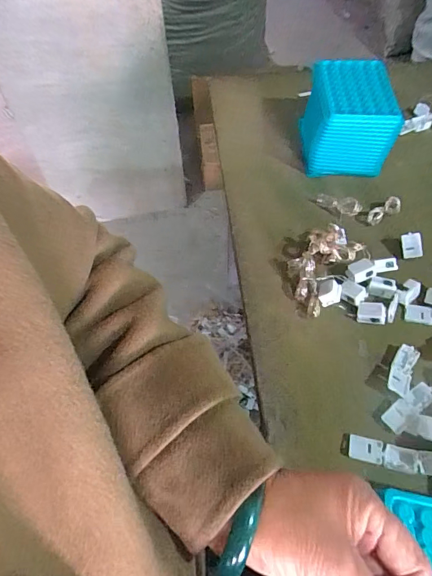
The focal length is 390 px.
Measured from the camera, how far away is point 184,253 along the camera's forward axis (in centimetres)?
132.4

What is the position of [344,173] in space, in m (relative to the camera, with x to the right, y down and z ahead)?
(0.167, -0.149, 0.501)

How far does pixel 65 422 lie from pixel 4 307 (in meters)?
0.05

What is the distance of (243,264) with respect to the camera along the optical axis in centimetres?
44.0

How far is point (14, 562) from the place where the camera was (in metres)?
0.15

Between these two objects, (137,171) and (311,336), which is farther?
(137,171)

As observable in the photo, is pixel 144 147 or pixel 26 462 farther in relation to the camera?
pixel 144 147

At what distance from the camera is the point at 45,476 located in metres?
0.16

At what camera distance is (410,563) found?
201 mm

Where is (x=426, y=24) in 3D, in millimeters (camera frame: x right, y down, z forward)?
(800, -1001, 1469)

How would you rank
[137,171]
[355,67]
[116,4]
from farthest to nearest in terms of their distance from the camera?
[137,171] > [116,4] > [355,67]

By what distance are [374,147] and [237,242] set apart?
0.20 m

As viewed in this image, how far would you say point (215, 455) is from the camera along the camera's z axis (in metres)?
0.21

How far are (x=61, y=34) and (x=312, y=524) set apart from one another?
0.99 meters

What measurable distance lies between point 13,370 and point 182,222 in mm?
1236

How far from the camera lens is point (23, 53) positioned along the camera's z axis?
2.823 feet

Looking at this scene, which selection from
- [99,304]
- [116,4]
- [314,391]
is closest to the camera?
[99,304]

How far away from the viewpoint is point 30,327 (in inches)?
5.75

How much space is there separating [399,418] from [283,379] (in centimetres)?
10.5

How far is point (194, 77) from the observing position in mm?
1274

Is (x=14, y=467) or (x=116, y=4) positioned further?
(x=116, y=4)

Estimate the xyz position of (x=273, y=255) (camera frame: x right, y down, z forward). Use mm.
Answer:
(66, -38, 449)

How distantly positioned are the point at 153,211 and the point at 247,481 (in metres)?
1.23
